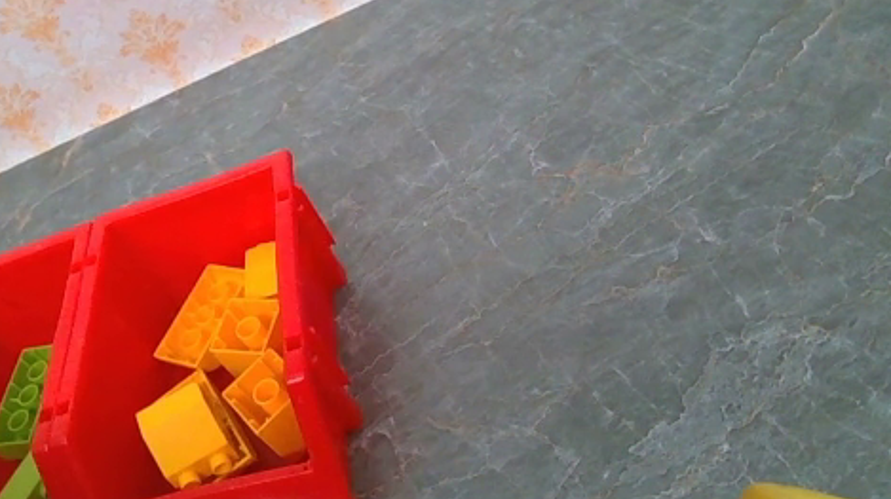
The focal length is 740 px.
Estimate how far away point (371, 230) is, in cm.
44.1
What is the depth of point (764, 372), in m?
0.309
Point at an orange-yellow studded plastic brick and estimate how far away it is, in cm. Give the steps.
Position in the image: (189, 336)
Edges: (183, 365), (217, 267)
Span in the image = √((217 - 183)² + (365 - 267)²) = 104 px
Real span ≈ 5.6 cm
Distance from the camera = focal length · real span / span in the image = 740 · 5.6 / 104 = 39.8 cm
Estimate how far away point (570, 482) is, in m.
0.310
